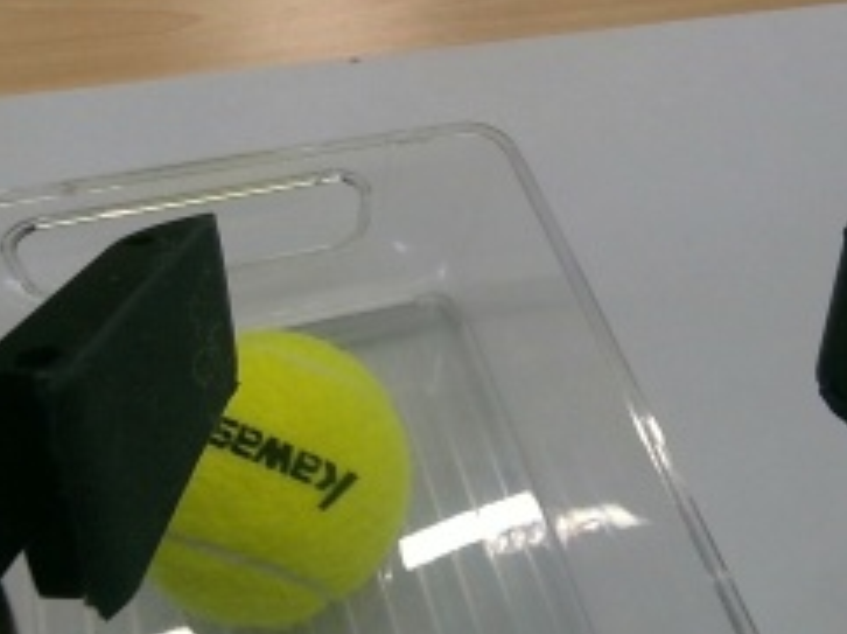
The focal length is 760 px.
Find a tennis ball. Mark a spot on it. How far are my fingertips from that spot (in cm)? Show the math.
Where the fingertips would meet: at (512, 292), depth ≈ 10.8 cm
Tennis ball: at (285, 523), depth ≈ 14.7 cm
Forward = object depth - fingertip depth = 14.7 - 10.8 = 3.9 cm
Right of the fingertips ≈ -4.2 cm
Down from the fingertips ≈ 4.3 cm
Total distance = √(forward² + right² + down²) = √(3.9² + (-4.2)² + 4.3²) = 7.2 cm
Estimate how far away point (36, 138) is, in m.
0.266
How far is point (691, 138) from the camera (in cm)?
32.1
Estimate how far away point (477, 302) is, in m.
0.257
